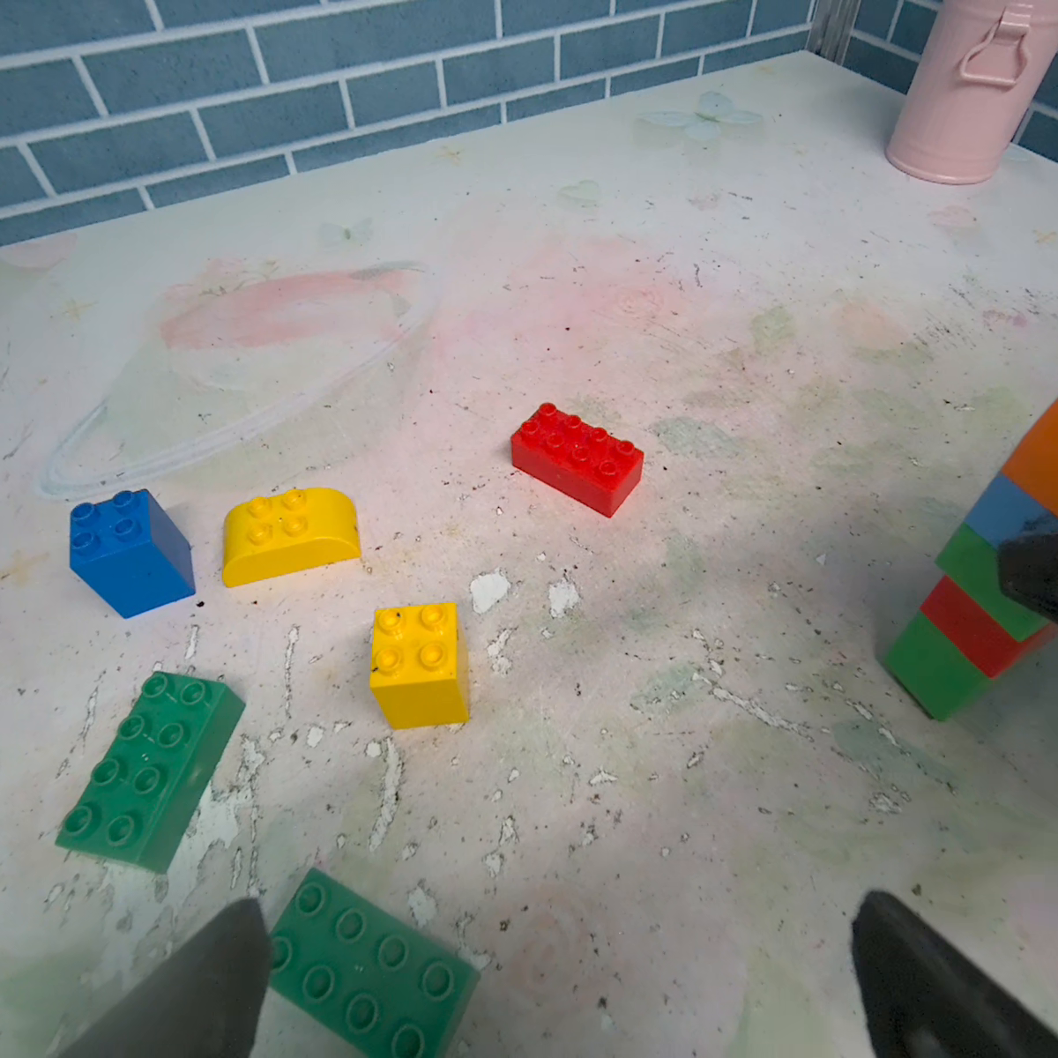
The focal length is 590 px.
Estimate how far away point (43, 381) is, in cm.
37.5
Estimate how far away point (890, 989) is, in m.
0.081
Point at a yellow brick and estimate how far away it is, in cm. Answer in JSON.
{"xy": [416, 681], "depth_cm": 21.6}
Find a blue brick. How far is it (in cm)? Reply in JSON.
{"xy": [129, 548], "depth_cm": 25.1}
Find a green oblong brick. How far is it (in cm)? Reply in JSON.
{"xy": [969, 556], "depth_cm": 18.7}
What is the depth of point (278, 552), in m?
0.278
